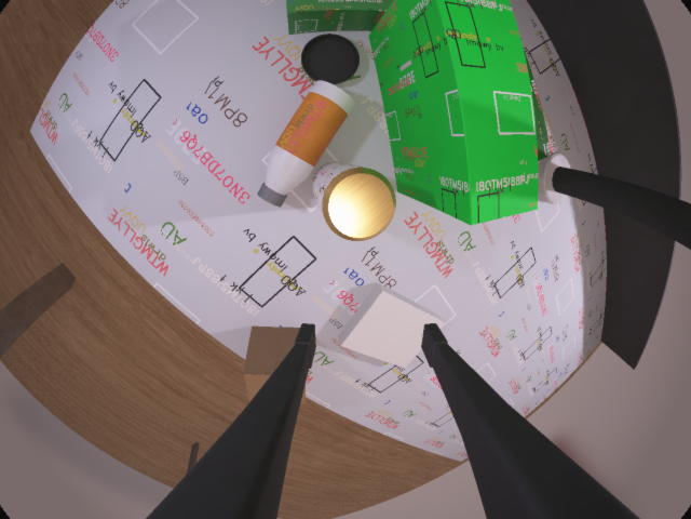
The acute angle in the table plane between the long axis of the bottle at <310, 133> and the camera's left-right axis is 57 degrees.
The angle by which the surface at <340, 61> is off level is 0 degrees.
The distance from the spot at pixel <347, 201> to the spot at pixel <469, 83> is 119 millimetres.
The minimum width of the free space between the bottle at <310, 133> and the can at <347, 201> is 6 millimetres.
